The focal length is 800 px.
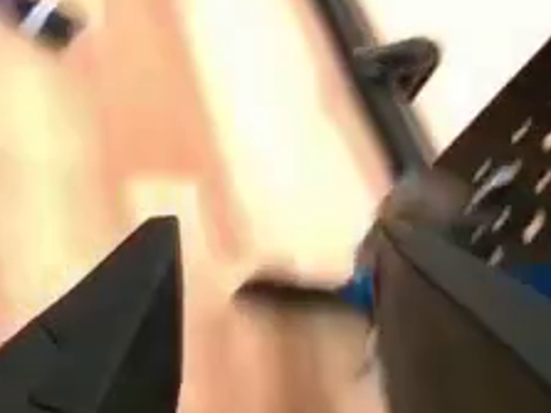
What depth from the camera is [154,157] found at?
0.44m

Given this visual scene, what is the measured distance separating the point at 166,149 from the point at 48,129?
2.65 inches

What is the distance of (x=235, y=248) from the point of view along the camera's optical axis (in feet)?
1.40

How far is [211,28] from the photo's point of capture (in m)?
0.53

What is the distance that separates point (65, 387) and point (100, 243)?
331 mm

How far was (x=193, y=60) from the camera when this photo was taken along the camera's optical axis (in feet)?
1.64

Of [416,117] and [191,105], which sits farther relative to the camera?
[416,117]

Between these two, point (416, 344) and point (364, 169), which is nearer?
point (416, 344)

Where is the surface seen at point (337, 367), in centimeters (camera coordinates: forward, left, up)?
(41.1, -2.9, -7.8)

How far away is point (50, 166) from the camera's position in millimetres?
400

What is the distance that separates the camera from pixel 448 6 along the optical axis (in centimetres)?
70.5

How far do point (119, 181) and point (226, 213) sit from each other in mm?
61

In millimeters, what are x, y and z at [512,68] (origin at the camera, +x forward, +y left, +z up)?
(686, -199, 118)

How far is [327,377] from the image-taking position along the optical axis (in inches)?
15.89

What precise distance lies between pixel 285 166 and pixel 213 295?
4.31 inches

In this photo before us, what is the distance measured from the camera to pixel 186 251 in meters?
0.41

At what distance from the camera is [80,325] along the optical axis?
0.07m

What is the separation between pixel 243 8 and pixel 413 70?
12.6 centimetres

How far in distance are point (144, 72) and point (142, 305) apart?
1.343ft

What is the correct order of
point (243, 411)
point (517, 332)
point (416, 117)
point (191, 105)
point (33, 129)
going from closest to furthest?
point (517, 332) < point (243, 411) < point (33, 129) < point (191, 105) < point (416, 117)

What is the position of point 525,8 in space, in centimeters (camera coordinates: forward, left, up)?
(77.3, -23.8, 19.0)

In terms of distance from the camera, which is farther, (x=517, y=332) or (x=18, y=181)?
(x=18, y=181)

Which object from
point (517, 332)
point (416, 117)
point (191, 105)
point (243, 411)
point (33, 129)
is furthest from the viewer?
point (416, 117)
